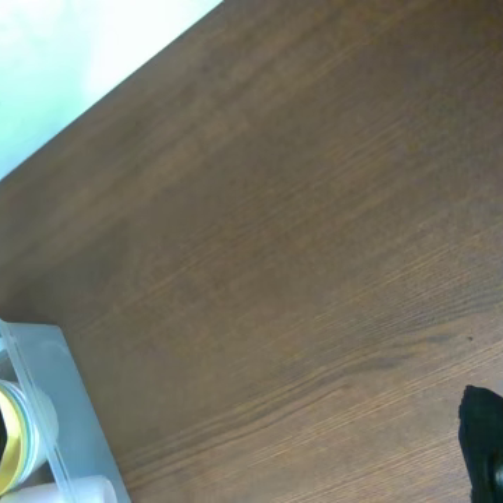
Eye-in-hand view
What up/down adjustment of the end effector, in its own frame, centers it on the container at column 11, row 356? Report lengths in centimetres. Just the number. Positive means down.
20.6
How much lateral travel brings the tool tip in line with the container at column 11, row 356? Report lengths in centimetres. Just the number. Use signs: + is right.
-20.5
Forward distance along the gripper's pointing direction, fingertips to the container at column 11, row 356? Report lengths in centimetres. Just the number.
28.2
